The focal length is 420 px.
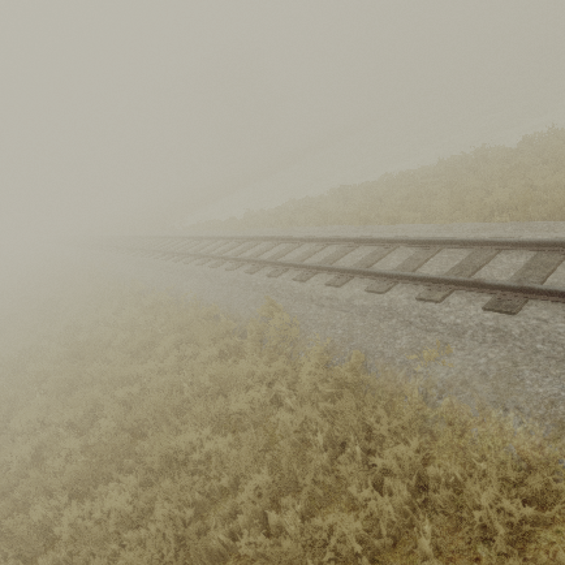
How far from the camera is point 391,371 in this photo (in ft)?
20.0

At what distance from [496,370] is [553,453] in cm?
119

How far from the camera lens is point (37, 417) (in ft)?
29.5

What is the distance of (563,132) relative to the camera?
1432cm

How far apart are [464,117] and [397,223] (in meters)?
28.1

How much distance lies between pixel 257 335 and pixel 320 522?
15.7 ft

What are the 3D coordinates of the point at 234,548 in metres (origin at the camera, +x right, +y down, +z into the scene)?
(-0.54, 3.04, 4.86)

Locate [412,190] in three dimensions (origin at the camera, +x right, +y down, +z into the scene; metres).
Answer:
(4.65, -3.31, 14.78)

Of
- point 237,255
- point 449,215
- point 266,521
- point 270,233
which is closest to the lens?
point 266,521

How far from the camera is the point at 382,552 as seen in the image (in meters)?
4.25

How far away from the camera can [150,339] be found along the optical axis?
10751 millimetres

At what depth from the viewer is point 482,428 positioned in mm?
4814

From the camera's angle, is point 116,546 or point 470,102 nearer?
point 116,546

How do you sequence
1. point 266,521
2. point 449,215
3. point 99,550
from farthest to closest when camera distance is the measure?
point 449,215
point 99,550
point 266,521

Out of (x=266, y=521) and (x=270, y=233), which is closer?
(x=266, y=521)

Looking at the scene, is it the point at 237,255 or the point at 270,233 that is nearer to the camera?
the point at 237,255

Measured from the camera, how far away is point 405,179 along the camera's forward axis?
16303 millimetres

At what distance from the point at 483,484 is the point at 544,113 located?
87.1 feet

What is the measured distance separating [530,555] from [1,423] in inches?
417

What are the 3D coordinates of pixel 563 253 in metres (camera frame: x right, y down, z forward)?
(4.59, -0.49, 6.74)
